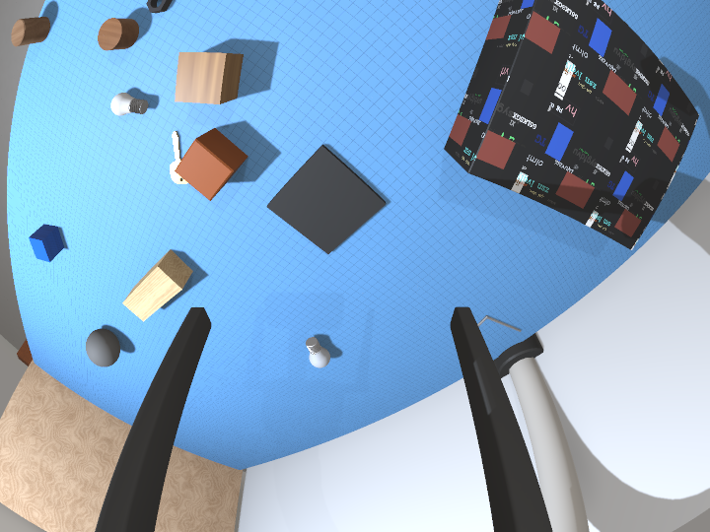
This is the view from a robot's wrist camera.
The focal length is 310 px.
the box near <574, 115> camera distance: 16.8 cm
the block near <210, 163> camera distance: 21.5 cm
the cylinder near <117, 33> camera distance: 14.9 cm
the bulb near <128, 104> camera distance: 19.6 cm
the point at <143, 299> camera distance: 31.6 cm
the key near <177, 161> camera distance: 24.9 cm
